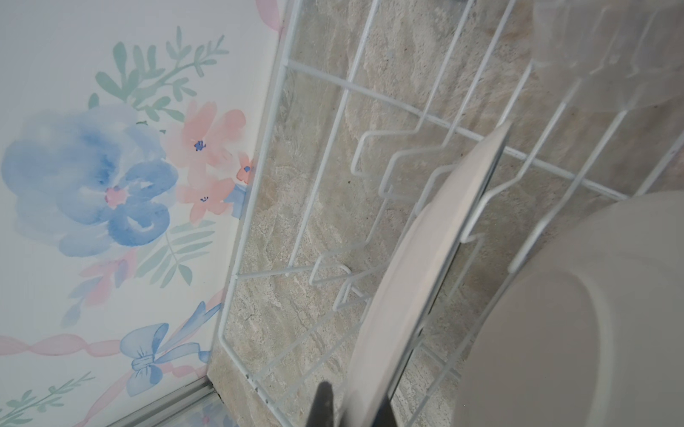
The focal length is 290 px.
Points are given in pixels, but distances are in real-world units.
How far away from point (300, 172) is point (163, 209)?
174 mm

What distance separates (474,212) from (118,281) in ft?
1.373

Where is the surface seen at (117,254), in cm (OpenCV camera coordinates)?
(-26.2, 4.6, 33.2)

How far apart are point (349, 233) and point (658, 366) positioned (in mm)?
230

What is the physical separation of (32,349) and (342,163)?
15.58 inches

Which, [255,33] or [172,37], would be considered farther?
[255,33]

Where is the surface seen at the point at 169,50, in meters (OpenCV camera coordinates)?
(-0.165, -0.145, 0.284)

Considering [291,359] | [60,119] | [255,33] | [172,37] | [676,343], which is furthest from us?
[291,359]

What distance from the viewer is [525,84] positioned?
192 millimetres

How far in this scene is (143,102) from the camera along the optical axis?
0.288 m

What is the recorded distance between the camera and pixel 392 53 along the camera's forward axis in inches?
9.77

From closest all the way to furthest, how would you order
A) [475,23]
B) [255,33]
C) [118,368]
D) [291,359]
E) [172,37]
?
[475,23] → [172,37] → [255,33] → [291,359] → [118,368]

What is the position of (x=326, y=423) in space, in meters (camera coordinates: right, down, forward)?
(-0.004, 0.051, 0.071)

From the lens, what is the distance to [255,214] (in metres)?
0.381

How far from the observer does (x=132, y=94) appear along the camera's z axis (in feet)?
0.915

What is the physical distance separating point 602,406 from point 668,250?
5.0 centimetres

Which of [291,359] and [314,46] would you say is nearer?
[314,46]

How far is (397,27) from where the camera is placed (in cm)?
24.5

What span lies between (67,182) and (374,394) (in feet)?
1.122

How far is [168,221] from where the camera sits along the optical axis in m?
0.357

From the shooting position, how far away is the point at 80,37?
24.0 centimetres

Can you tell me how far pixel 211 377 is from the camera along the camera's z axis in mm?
490

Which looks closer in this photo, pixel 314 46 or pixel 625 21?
pixel 625 21
